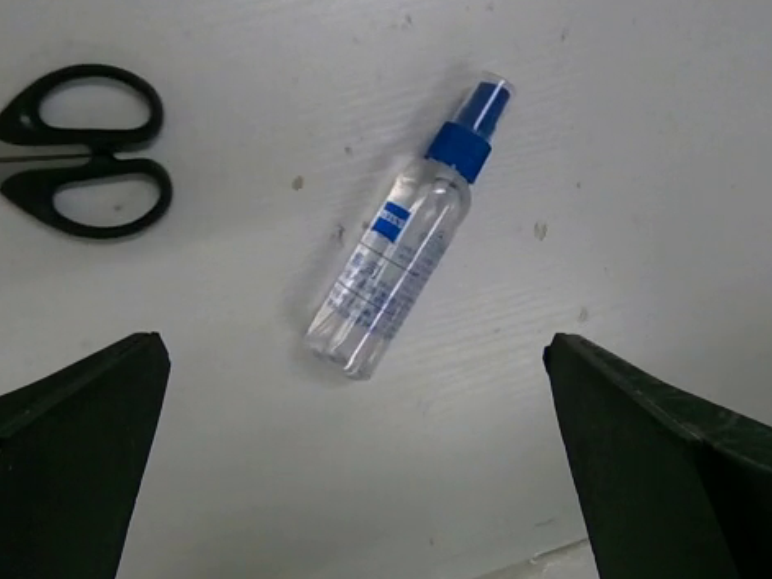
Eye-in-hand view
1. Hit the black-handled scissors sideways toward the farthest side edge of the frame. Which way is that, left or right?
right
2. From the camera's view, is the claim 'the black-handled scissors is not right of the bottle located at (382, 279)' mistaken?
no
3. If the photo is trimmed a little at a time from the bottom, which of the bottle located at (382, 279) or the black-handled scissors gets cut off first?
the bottle
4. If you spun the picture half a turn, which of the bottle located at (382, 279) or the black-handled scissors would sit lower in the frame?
the black-handled scissors
